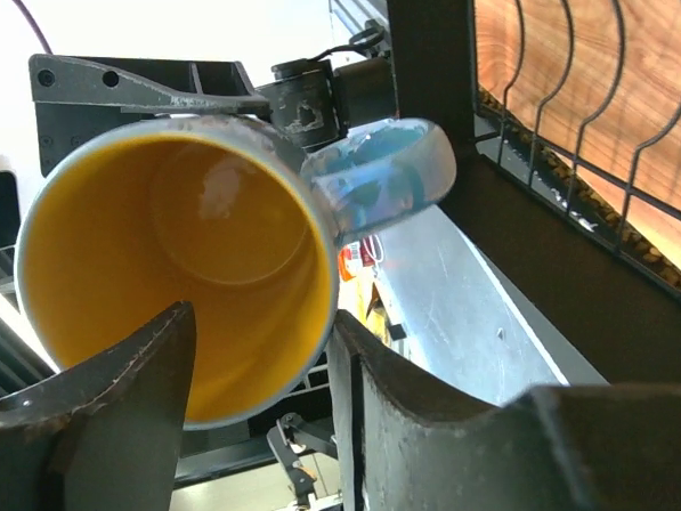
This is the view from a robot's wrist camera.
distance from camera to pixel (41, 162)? Around 23.3cm.
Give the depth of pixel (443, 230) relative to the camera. Around 52.0cm.
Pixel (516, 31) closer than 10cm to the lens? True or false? False.
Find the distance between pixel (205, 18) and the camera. Around 69.6cm.
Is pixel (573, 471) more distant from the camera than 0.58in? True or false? True.
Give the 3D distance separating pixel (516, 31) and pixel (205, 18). Around 54.1cm.
